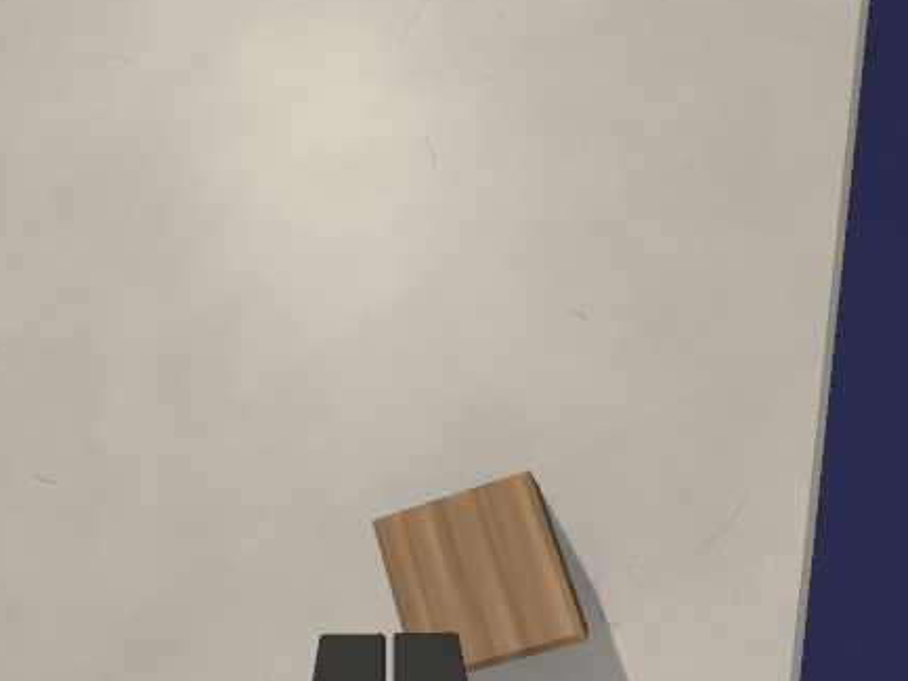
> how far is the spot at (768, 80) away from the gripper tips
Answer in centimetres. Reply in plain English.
Straight-line range from the fingertips to the spot at (768, 80): 14.7 centimetres.
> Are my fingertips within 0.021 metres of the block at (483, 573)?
no
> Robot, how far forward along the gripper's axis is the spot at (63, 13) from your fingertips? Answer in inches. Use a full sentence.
The approach depth from the fingertips to the spot at (63, 13) is about 7.1 inches.
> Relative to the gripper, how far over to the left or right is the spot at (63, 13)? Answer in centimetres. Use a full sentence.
Measured left/right from the fingertips, the spot at (63, 13) sits 9.3 centimetres to the left.
